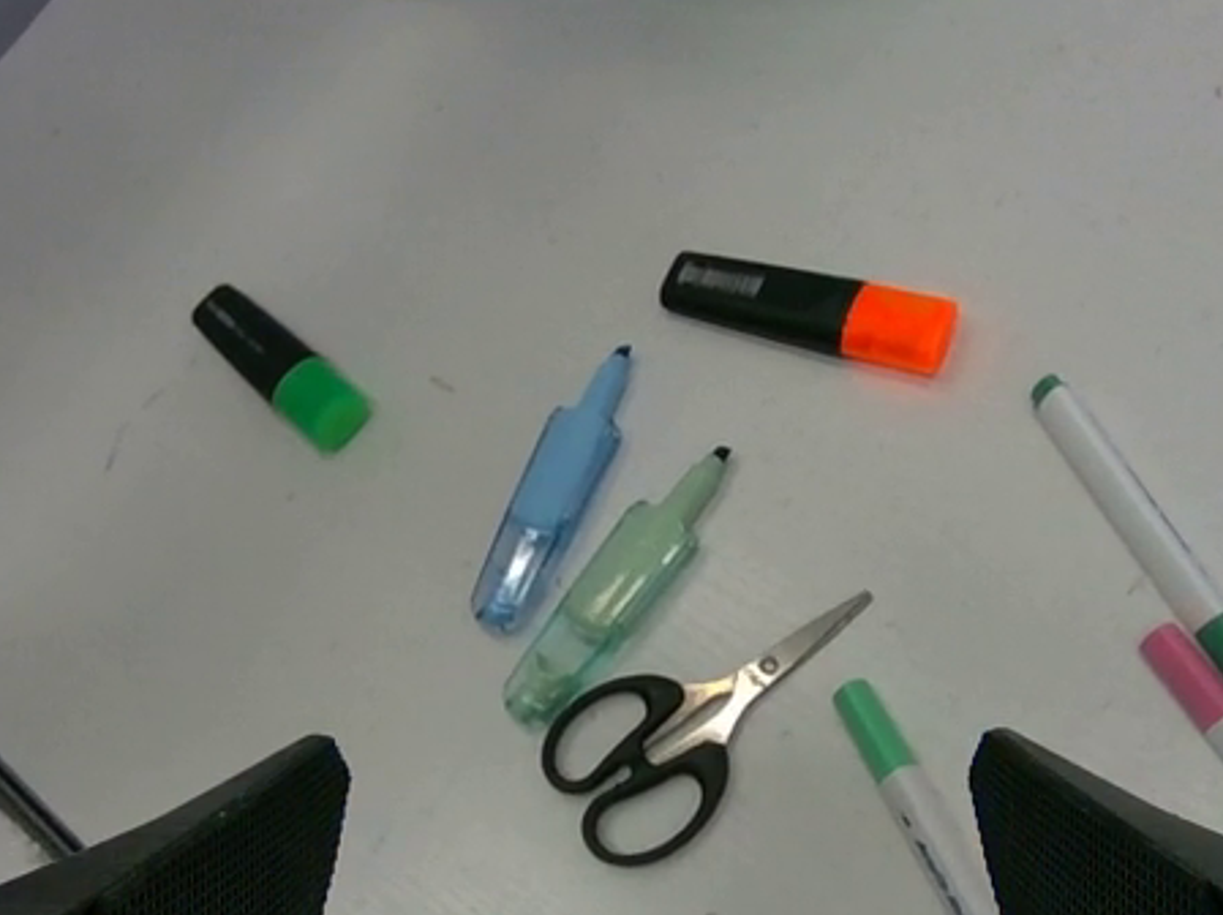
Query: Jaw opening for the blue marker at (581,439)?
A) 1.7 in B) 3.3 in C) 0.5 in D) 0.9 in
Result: D
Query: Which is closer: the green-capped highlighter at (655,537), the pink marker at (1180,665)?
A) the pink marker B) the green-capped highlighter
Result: A
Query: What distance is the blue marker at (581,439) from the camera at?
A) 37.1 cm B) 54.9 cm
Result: A
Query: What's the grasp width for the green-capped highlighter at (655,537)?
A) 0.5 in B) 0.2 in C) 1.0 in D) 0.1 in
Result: C
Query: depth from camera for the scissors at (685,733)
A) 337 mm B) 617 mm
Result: A
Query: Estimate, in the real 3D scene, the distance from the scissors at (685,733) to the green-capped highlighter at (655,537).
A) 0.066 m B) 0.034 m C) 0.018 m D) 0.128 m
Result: A
